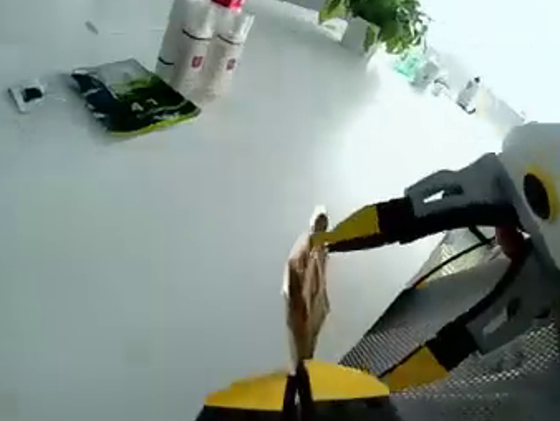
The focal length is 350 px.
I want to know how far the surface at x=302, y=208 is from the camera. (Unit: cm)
34.1 centimeters, roughly.

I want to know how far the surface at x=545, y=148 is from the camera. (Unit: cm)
11.3 centimeters, roughly.

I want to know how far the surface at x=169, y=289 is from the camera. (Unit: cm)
21.9 centimeters, roughly.

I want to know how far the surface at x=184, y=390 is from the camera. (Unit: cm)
17.5 centimeters, roughly.

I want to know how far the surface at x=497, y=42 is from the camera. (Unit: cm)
186.0 centimeters, roughly.

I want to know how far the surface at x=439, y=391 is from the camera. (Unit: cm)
20.6 centimeters, roughly.

